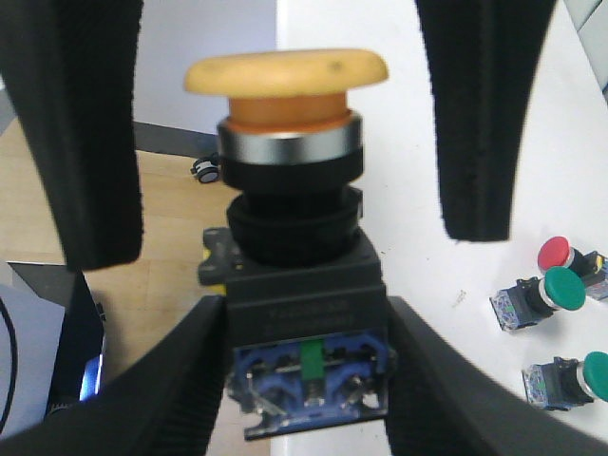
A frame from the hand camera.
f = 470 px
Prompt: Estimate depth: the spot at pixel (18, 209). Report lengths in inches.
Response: 41.1 inches

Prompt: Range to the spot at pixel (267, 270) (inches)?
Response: 3.9 inches

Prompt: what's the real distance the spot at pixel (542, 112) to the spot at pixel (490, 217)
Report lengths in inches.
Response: 22.0 inches

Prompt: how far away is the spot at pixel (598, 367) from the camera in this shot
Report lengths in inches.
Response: 14.5 inches

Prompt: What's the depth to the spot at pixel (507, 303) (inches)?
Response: 17.1 inches

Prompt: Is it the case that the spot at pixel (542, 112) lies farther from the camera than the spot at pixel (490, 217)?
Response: yep

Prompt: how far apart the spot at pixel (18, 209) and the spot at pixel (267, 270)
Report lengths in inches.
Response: 44.5 inches

